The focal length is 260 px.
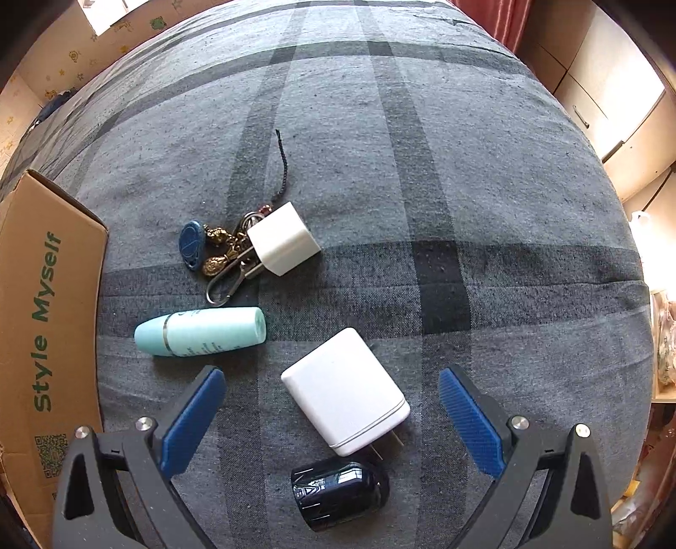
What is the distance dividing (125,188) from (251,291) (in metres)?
0.19

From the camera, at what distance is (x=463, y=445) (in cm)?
11.2

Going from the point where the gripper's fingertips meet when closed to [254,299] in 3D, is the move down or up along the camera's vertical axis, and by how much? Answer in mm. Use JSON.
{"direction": "up", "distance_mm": 33}

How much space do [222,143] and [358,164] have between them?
118 millimetres

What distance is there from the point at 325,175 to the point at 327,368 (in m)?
0.12

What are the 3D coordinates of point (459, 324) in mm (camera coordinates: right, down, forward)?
(68, 17, 128)

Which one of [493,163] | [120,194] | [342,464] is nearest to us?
[342,464]

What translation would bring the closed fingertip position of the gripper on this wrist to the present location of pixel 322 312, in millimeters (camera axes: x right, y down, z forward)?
(-7, -26, 9)

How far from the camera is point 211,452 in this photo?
122 millimetres

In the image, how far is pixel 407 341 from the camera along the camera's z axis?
129 millimetres

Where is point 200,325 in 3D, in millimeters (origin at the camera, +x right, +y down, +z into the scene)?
(-70, 17, 124)

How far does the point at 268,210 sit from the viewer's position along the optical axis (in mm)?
154

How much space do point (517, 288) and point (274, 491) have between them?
0.611 ft

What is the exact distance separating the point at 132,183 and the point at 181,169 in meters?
0.07

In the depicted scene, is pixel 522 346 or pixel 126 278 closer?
pixel 522 346

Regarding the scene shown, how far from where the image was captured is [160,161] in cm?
18.3

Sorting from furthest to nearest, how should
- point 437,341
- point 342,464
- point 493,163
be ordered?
point 493,163, point 437,341, point 342,464

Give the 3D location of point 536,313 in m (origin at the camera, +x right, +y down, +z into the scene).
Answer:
(0.124, 0.013, 0.123)

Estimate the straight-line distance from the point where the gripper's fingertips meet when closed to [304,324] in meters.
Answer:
0.03

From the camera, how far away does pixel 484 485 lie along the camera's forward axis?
0.10 m

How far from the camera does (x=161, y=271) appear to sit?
15.5 centimetres

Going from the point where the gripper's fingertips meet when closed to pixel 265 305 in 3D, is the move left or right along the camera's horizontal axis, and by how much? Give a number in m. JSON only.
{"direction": "left", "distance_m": 0.039}

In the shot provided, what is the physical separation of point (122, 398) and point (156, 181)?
18.3 cm

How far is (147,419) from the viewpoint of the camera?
64 mm

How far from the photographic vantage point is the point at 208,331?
0.404 feet

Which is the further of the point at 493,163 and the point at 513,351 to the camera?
the point at 493,163
